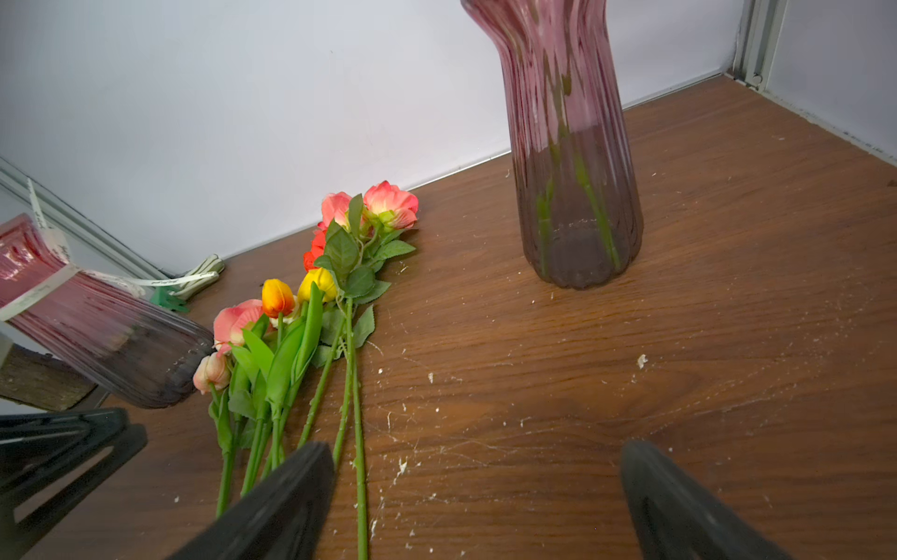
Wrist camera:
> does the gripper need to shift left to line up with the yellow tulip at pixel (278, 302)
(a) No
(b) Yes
b
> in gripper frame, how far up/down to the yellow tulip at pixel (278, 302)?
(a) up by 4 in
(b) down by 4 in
b
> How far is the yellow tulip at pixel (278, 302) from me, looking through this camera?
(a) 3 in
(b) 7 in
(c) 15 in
c
